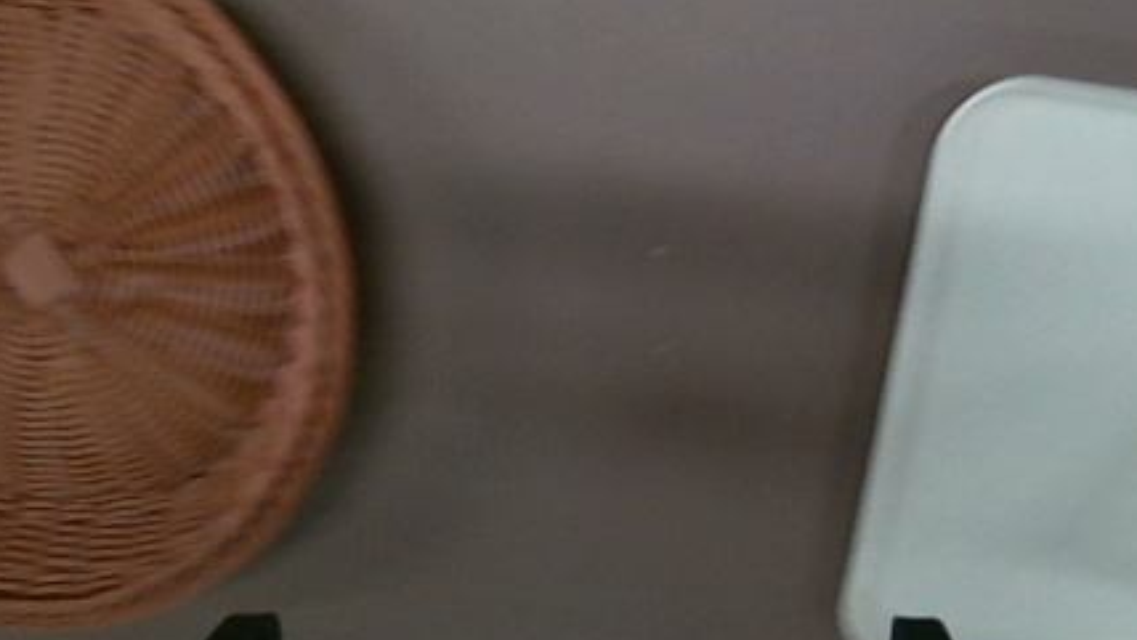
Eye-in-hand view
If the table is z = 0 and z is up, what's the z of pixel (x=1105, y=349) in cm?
0.0 cm
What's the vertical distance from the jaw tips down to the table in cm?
27.9 cm
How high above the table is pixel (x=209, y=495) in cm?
2.8 cm
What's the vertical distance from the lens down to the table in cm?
42.3 cm
